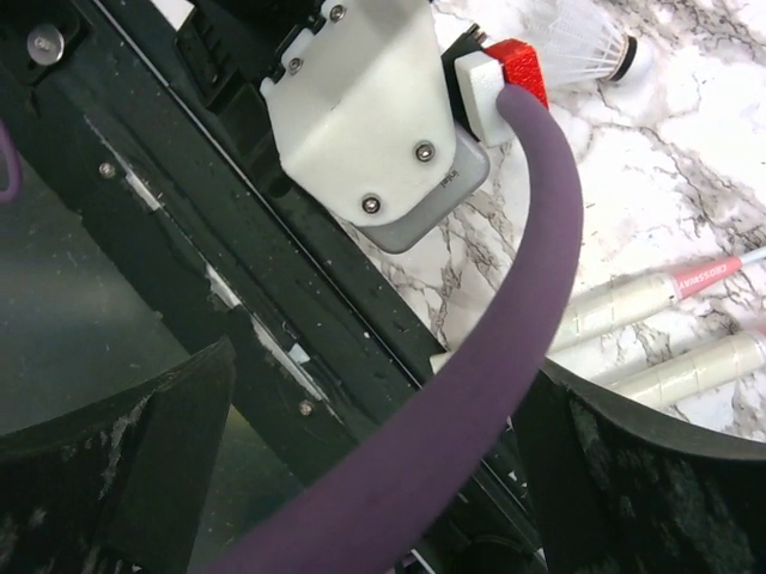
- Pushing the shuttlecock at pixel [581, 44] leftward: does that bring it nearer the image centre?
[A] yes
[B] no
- A
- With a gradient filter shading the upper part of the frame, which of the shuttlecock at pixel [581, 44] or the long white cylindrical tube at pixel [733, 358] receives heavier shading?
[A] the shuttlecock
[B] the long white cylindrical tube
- A
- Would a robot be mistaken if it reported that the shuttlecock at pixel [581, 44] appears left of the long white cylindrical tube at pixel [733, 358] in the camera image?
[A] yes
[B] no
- B
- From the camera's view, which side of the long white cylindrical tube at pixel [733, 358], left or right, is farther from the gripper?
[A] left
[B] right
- B
